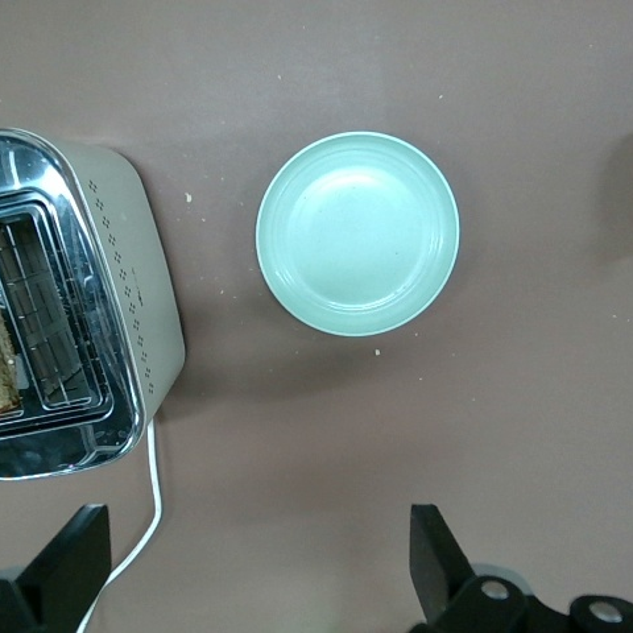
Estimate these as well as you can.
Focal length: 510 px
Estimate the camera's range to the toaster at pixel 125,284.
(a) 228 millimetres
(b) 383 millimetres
b
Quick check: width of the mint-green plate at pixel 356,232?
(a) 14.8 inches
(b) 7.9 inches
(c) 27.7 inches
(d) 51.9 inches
b
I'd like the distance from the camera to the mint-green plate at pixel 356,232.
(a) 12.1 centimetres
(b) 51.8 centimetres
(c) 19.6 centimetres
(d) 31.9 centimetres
b
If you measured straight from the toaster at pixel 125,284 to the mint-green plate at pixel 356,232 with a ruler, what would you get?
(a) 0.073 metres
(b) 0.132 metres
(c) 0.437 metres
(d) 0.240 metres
d
